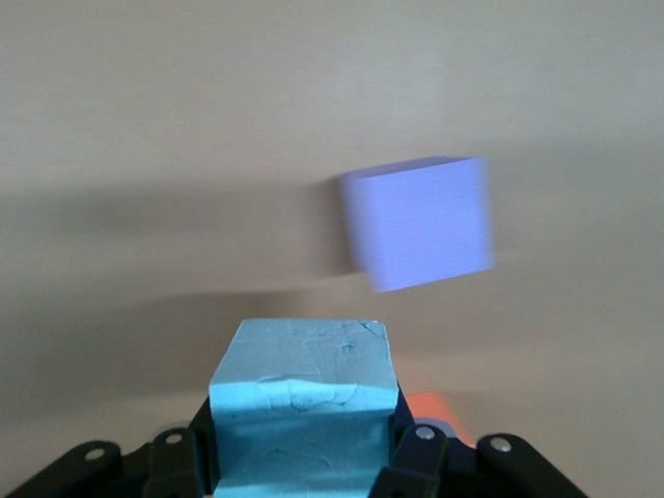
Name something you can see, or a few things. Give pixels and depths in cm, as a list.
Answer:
- orange block [441,414]: 30.1 cm
- light sky-blue block [303,410]: 13.3 cm

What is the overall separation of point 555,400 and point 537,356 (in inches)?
1.82

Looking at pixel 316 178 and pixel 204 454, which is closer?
pixel 204 454

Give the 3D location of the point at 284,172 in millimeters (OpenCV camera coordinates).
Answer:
(-30, -48, 245)

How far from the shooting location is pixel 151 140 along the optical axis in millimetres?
231

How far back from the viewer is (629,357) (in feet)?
1.04

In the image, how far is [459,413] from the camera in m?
0.31

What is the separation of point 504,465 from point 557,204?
22.6 cm

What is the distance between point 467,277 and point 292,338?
0.16 m

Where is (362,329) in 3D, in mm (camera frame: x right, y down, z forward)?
(12, 34, 176)

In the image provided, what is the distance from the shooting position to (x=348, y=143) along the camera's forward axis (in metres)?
0.25

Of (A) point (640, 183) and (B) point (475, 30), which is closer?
(B) point (475, 30)

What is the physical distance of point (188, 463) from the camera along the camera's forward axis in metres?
0.10

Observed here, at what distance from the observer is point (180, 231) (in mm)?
246

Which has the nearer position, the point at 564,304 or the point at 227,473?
the point at 227,473

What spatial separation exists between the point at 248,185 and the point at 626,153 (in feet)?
0.84

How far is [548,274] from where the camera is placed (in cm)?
28.8

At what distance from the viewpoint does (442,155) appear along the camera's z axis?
0.839ft
